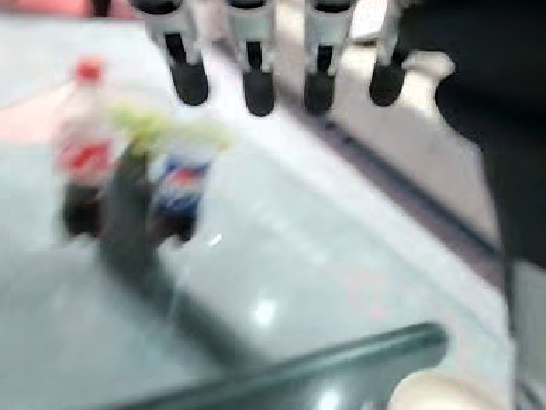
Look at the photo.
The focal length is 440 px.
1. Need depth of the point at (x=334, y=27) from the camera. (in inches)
6.8 inches
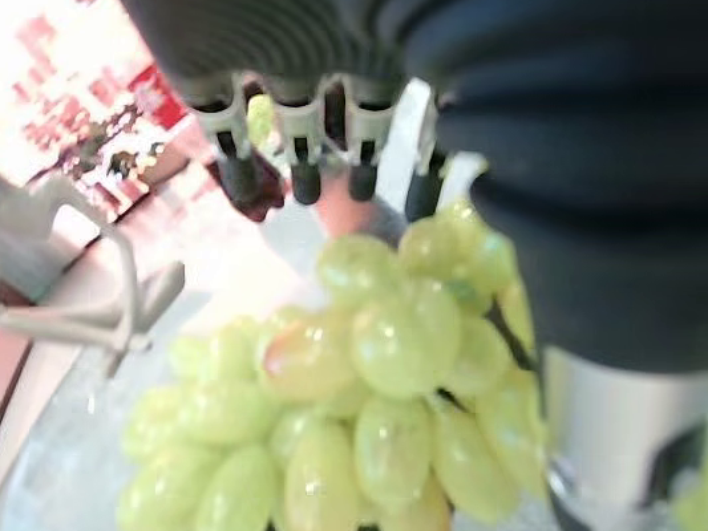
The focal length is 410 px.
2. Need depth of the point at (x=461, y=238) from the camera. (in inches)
4.8 inches
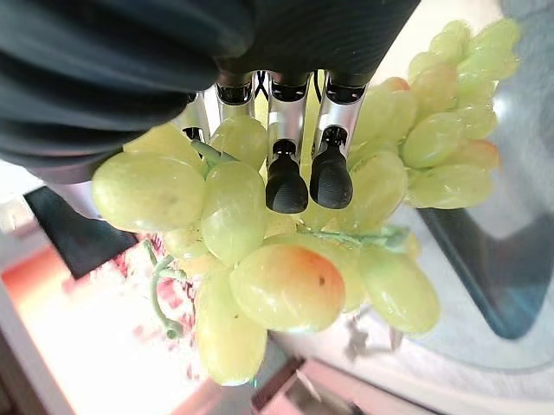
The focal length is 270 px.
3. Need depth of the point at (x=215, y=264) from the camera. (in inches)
3.6 inches
